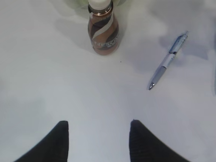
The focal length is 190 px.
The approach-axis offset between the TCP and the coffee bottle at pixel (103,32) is 222 mm.
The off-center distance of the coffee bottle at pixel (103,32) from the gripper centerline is 10 mm to the right.
